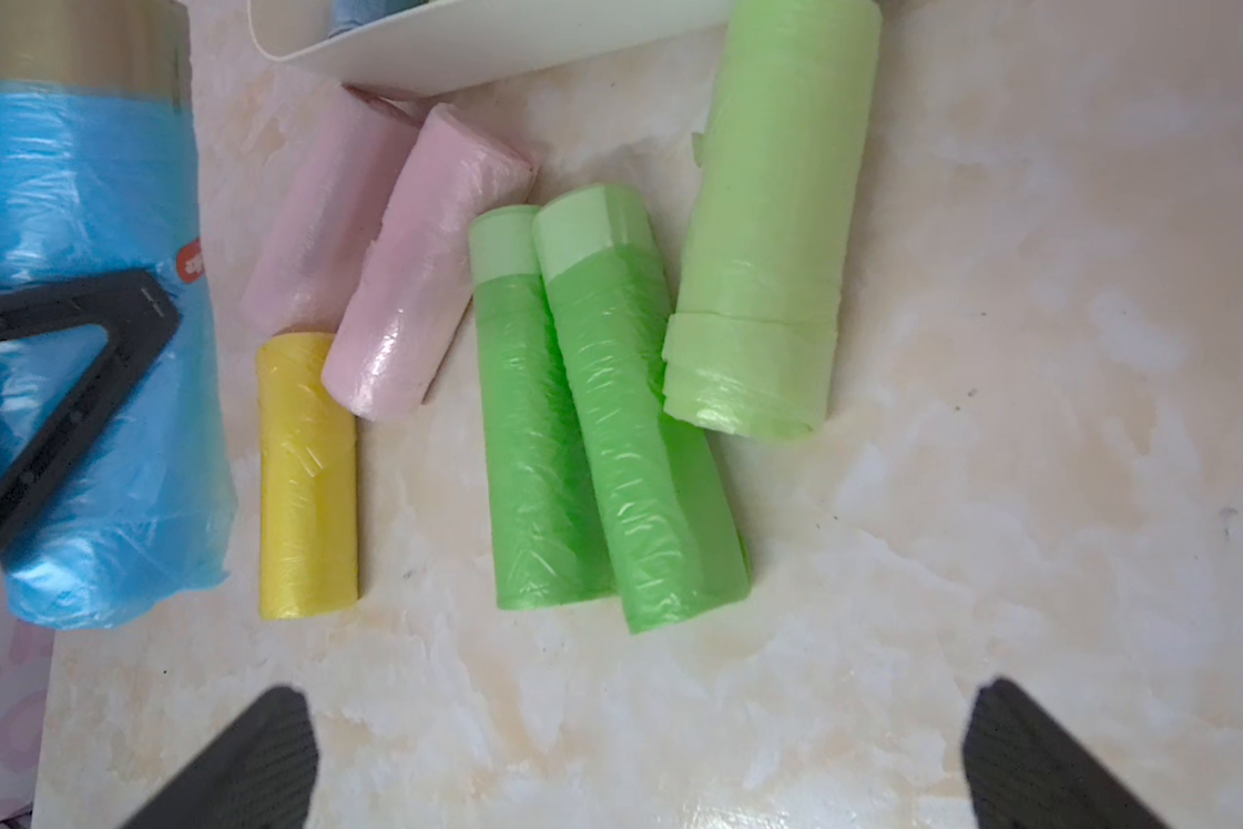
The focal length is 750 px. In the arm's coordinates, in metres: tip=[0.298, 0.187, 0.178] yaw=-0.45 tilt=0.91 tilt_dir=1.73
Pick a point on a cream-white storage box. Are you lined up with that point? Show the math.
Cream-white storage box: pixel (609, 16)
Spot straight below the gripper: (957, 601)
Gap right in the picture ≈ -0.094 m
Gap up in the picture ≈ 0.194 m
Picture right, in the arm's axes = (cos(yaw), sin(yaw)) = (cos(-0.45), sin(-0.45)) = (0.900, -0.435)
Picture up, in the arm's axes = (-sin(yaw), cos(yaw)) = (0.435, 0.900)
Move = gap right · picture right + gap up · picture up = -0.094 · (0.900, -0.435) + 0.194 · (0.435, 0.900) = (0.000, 0.215) m
Target = tip + move = (0.298, 0.187) + (0.000, 0.215) = (0.298, 0.402) m
Distance to move = √(0.000² + 0.215²) = 0.215 m
Lined up (within 0.02 m)? 0.215 ≥ 0.02, so no
